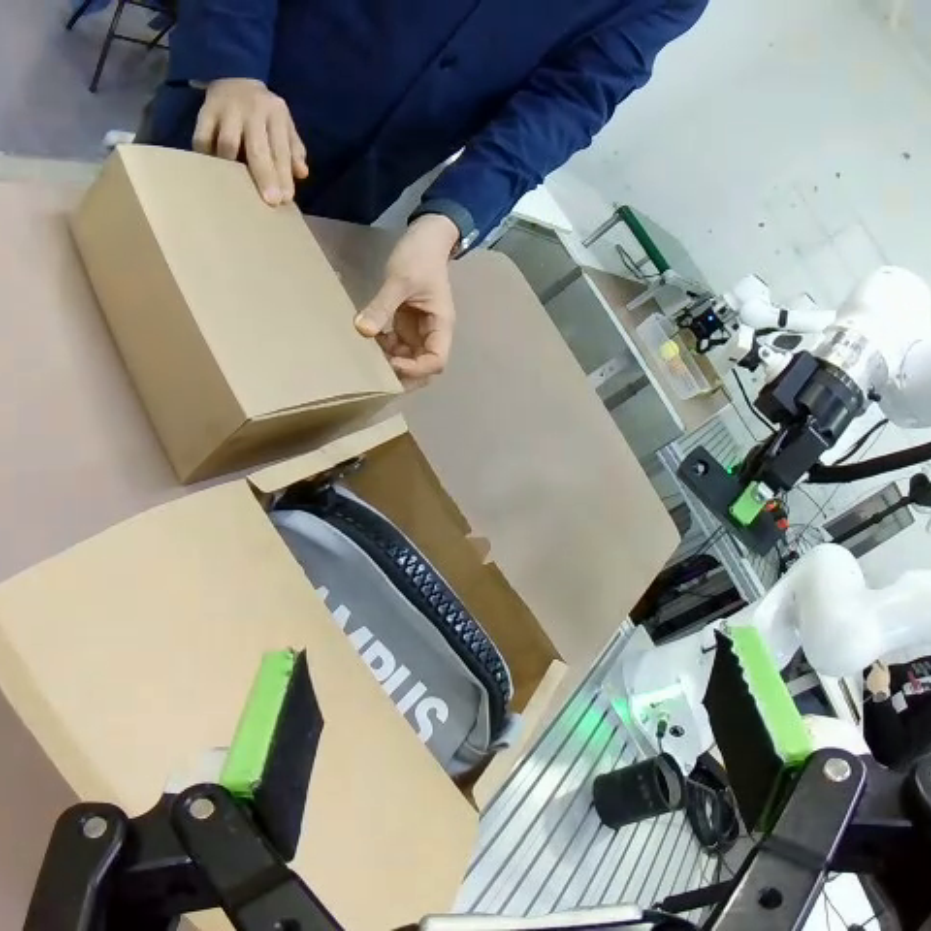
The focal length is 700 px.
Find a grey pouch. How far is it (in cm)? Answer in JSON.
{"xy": [394, 606], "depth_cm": 40.5}
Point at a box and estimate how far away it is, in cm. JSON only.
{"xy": [227, 305], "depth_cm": 43.4}
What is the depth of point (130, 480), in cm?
42.1
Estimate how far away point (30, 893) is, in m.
0.25
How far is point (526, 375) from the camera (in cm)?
99.4
